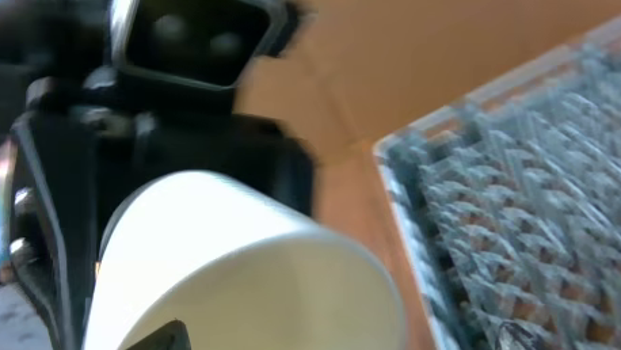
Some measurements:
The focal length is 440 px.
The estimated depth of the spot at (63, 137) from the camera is six inches.
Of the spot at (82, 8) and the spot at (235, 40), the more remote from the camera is the spot at (82, 8).
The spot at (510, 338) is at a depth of three inches.
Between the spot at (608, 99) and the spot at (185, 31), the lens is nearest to the spot at (185, 31).
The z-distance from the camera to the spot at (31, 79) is nine inches.
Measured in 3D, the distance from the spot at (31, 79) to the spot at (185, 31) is four inches.
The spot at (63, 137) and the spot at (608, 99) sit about twenty-seven inches from each other.
